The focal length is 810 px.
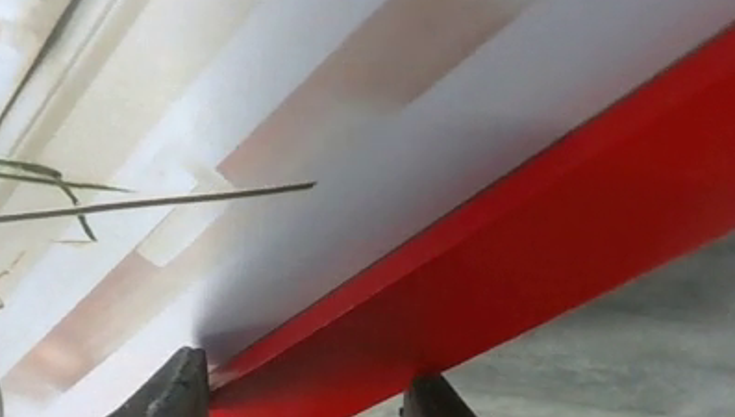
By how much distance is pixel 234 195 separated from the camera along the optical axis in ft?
0.418

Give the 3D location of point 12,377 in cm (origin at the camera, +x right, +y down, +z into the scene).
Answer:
(-8.2, 3.9, 18.0)

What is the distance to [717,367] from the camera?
5.81 inches

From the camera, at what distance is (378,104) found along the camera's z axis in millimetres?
111

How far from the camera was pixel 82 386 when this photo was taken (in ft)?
0.582

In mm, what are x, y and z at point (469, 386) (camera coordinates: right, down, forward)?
(21, 37, 165)

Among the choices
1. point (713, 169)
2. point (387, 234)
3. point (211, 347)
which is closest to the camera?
point (713, 169)

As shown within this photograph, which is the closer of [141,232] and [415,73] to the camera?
[415,73]

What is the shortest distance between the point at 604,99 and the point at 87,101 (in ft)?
0.240

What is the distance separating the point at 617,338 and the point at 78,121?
0.100m

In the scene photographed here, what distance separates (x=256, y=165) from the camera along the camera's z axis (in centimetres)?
12.3

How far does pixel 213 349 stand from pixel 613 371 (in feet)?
0.254

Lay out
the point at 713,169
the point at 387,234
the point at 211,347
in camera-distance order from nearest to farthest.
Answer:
the point at 713,169, the point at 387,234, the point at 211,347

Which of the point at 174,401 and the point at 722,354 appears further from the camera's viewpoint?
the point at 722,354

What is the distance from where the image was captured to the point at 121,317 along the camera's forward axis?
157mm

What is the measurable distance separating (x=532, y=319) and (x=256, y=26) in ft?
0.189

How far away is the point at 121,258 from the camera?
144mm

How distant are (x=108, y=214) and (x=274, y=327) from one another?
0.036 meters

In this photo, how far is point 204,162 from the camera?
0.124 meters

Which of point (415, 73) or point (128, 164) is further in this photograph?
point (128, 164)

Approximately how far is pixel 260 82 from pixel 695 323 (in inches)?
3.37

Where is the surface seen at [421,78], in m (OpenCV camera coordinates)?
(0.007, -0.017, 0.107)

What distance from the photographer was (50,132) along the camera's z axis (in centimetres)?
12.5
